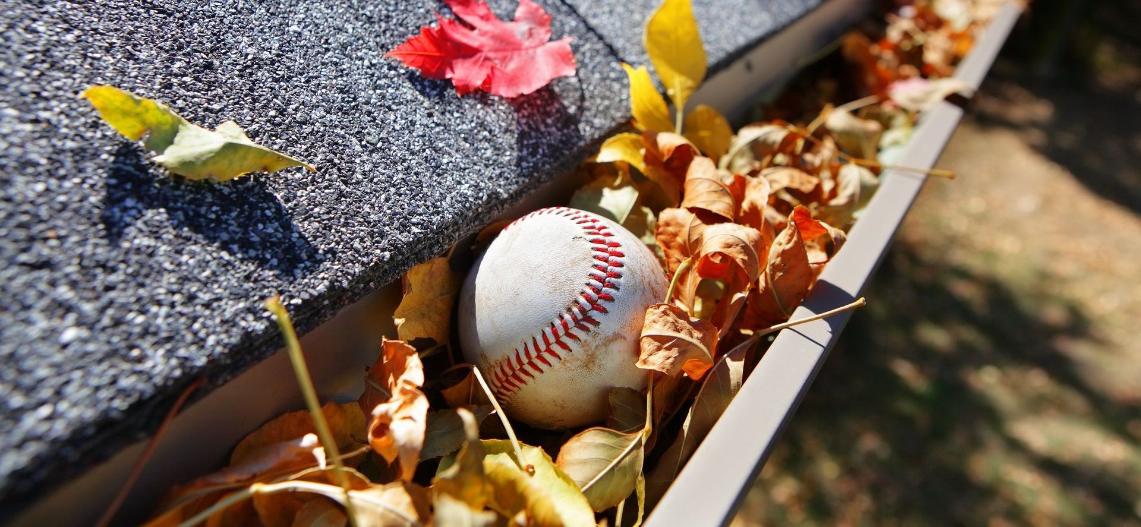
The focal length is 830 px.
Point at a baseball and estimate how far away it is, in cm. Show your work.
Position in the image: (559, 314)
Edge pixels: (528, 423), (589, 213)
Apparent span = sqrt((589 - 528)^2 + (423 - 213)^2) = 219 px
Real span ≈ 7.6 cm
Distance = focal length * real span / apparent span = 830 * 7.6 / 219 = 28.8 cm
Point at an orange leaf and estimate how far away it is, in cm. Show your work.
Position in the image: (397, 405)
Edge pixels: (394, 340), (402, 478)
Apparent span = sqrt((402 - 394)^2 + (478 - 340)^2) = 138 px
Real span ≈ 4.2 cm
Distance = focal length * real span / apparent span = 830 * 4.2 / 138 = 25.3 cm
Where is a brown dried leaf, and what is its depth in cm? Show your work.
Position in the image: (699, 417)
Edge pixels: (647, 501), (750, 341)
Apparent span = sqrt((750 - 647)^2 + (501 - 341)^2) = 190 px
Real span ≈ 6.7 cm
Distance = focal length * real span / apparent span = 830 * 6.7 / 190 = 29.3 cm
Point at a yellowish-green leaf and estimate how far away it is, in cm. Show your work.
Position in the image: (185, 138)
Edge pixels: (82, 95), (313, 168)
Apparent span = sqrt((313 - 82)^2 + (168 - 95)^2) = 242 px
Real span ≈ 7.4 cm
Distance = focal length * real span / apparent span = 830 * 7.4 / 242 = 25.4 cm
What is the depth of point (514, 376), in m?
0.29
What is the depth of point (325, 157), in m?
0.29
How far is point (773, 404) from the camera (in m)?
0.28
